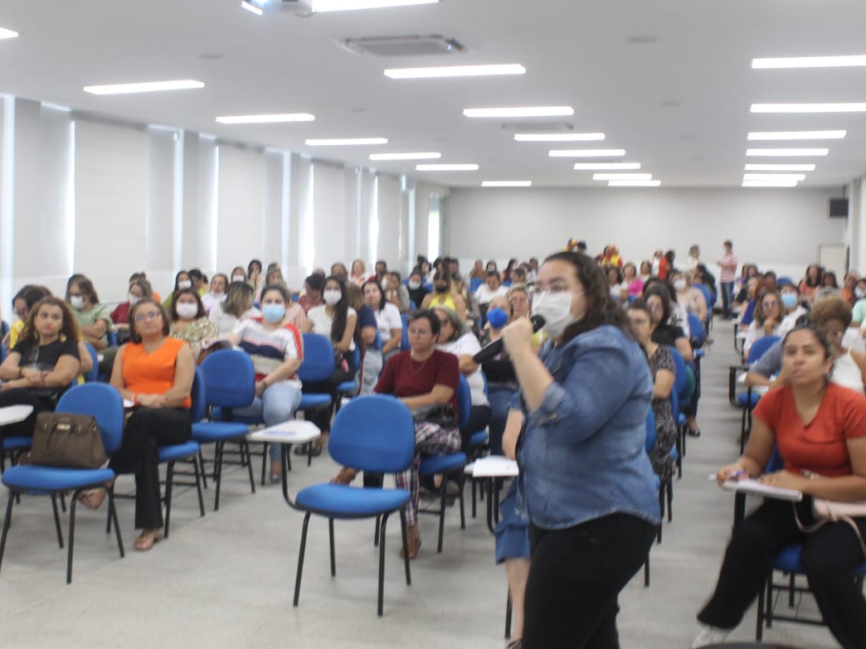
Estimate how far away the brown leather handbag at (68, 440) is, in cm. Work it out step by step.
Edge pixels: (27, 456), (107, 456)
True span ~ 40.1 cm
Span in the image = 107 - 27 = 80 px
Focal length ~ 980 px
Distance from the camera = focal length * true span / span in the image = 980 * 40.1 / 80 = 491.2 cm
